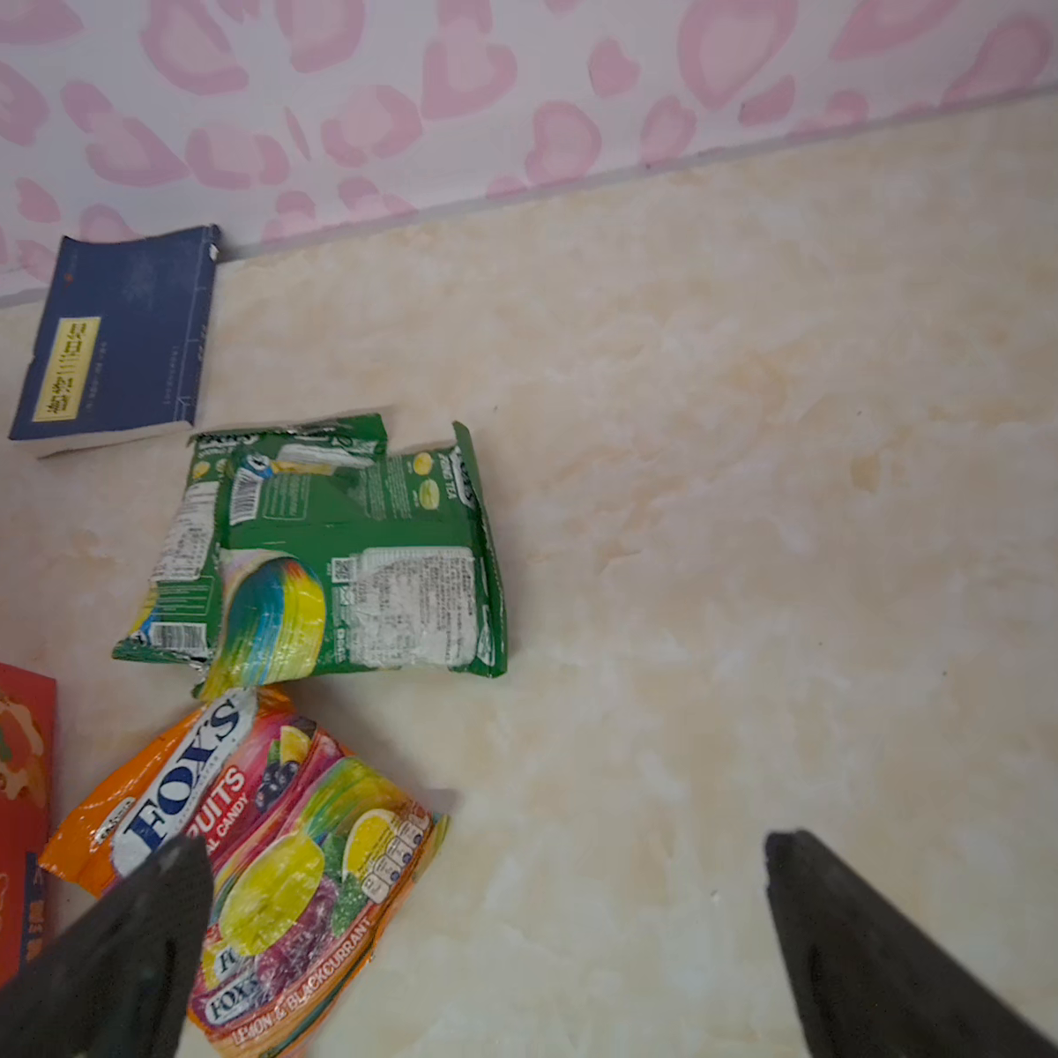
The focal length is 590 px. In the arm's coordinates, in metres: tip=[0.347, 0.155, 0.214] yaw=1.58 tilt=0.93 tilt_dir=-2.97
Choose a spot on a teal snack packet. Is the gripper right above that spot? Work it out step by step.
Teal snack packet: pixel (357, 548)
Going straight down, the gripper lands at: (571, 845)
Error right in the picture: about -0.095 m
Error up in the picture: about 0.126 m
Picture right, in the arm's axes = (cos(yaw), sin(yaw)) = (cos(1.58), sin(1.58)) = (-0.009, 1.000)
Picture up, in the arm's axes = (-sin(yaw), cos(yaw)) = (-1.000, -0.009)
Move = error right * picture right + error up * picture up = -0.095 * (-0.009, 1.000) + 0.126 * (-1.000, -0.009) = (-0.125, -0.096) m
Goal = tip + move = (0.347, 0.155) + (-0.125, -0.096) = (0.222, 0.059) m
Length of the move = sqrt((-0.125)^2 + (-0.096)^2) = 0.158 m
Lined up (within 0.02 m)? 0.158 >= 0.02, so no
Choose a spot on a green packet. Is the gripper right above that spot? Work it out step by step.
Green packet: pixel (175, 633)
Going straight down, the gripper lands at: (571, 845)
Error right in the picture: about -0.209 m
Error up in the picture: about 0.099 m
Picture right, in the arm's axes = (cos(yaw), sin(yaw)) = (cos(1.58), sin(1.58)) = (-0.009, 1.000)
Picture up, in the arm's axes = (-sin(yaw), cos(yaw)) = (-1.000, -0.009)
Move = error right * picture right + error up * picture up = -0.209 * (-0.009, 1.000) + 0.099 * (-1.000, -0.009) = (-0.097, -0.210) m
Goal = tip + move = (0.347, 0.155) + (-0.097, -0.210) = (0.250, -0.055) m
Length of the move = sqrt((-0.097)^2 + (-0.210)^2) = 0.231 m
Lined up (within 0.02 m)? 0.231 >= 0.02, so no
